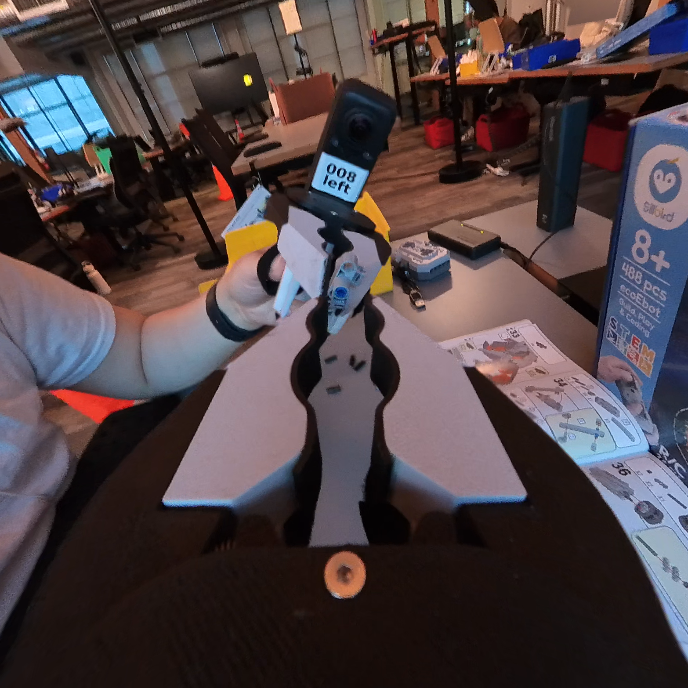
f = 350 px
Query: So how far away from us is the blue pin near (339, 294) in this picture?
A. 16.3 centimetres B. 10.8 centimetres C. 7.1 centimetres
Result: A
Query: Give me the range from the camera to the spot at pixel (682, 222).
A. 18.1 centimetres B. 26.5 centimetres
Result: A
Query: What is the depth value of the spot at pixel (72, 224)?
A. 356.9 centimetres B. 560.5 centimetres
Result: A
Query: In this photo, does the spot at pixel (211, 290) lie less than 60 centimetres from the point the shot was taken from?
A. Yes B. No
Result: A
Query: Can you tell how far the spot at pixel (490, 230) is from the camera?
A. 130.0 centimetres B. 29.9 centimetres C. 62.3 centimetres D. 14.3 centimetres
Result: C
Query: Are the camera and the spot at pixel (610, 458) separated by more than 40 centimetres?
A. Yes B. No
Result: B
